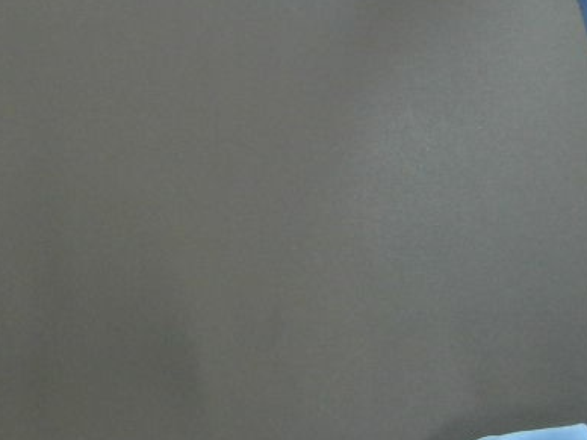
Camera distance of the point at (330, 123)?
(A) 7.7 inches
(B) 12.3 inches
B
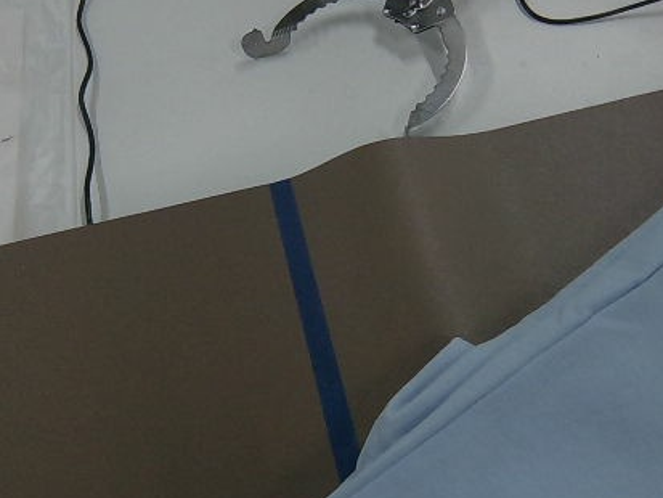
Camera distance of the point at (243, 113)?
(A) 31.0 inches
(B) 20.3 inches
B
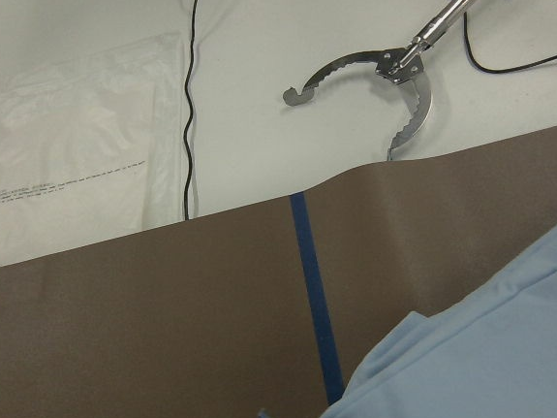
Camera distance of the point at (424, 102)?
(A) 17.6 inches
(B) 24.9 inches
A
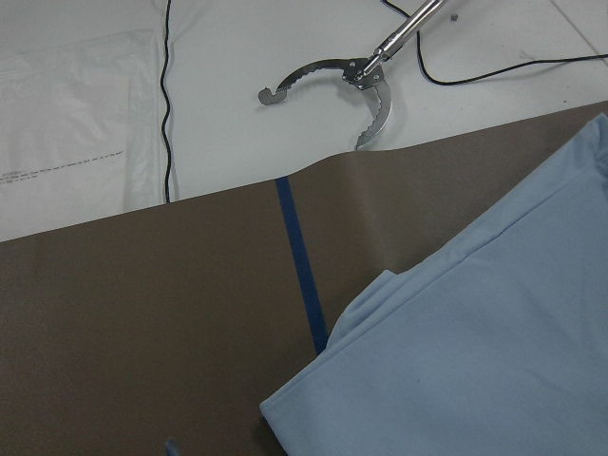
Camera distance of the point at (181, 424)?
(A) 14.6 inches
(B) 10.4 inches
B
